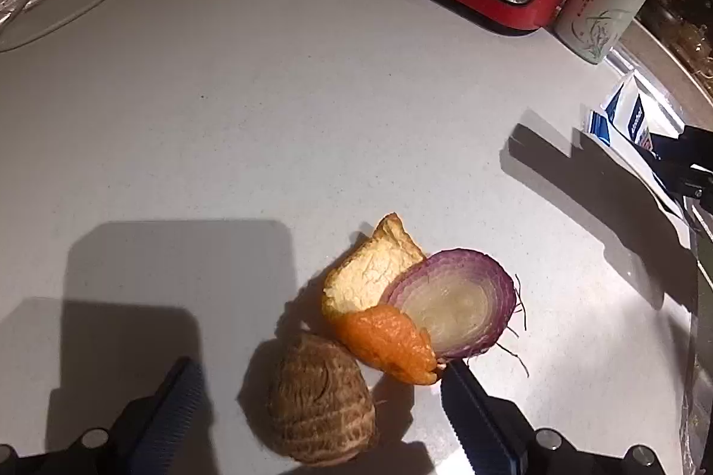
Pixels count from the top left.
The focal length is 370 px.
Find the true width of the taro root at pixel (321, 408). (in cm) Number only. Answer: 3
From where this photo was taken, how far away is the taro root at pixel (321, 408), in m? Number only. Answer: 0.10
